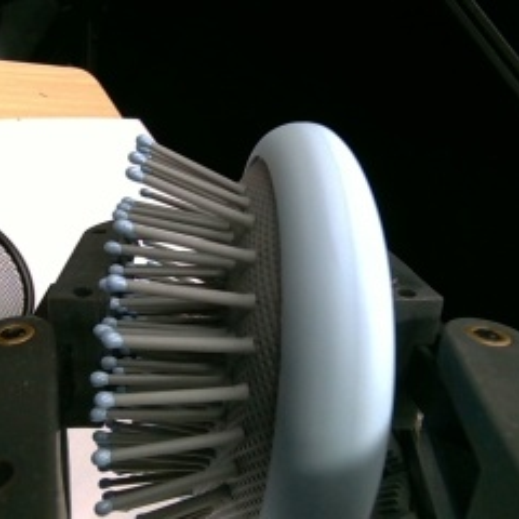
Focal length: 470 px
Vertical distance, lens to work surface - 12 inches
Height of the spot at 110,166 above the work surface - 0 inches
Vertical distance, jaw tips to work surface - 10 inches
